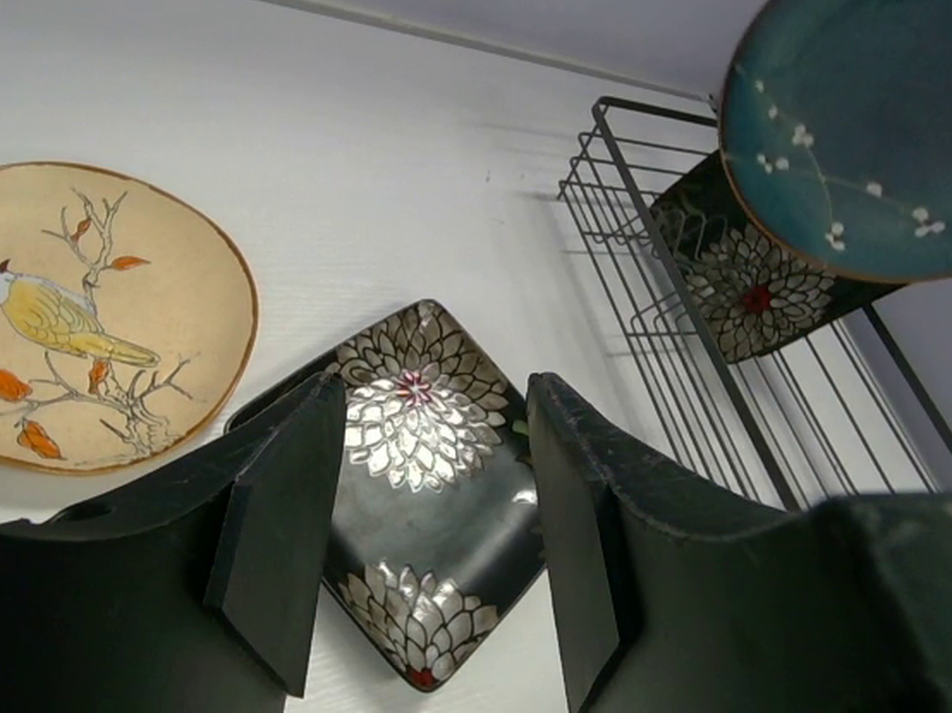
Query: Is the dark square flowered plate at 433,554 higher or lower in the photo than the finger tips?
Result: In the photo, the dark square flowered plate at 433,554 appears lower than the finger tips.
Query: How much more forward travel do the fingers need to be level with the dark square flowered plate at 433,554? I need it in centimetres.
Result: Roughly 6.0 cm.
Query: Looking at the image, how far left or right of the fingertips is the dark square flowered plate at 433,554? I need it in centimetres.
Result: Probably 1.0 cm left.
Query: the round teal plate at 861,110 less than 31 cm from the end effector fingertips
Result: no
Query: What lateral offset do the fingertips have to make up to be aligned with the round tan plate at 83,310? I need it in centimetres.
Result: For the round tan plate at 83,310: 21.3 cm left.
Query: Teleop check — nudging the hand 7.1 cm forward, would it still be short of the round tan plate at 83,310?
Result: yes
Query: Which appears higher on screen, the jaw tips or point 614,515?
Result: The jaw tips are higher in the image.
